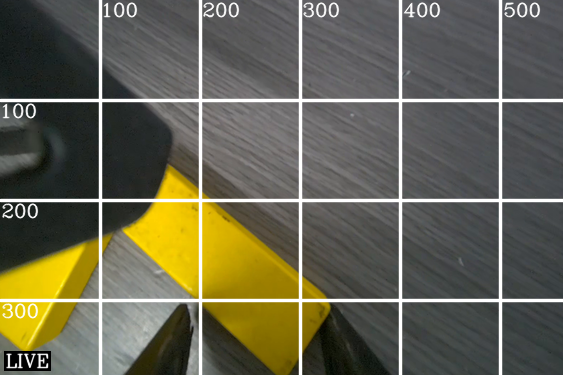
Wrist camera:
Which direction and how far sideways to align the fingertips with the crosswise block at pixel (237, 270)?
0.4 inches to the left.
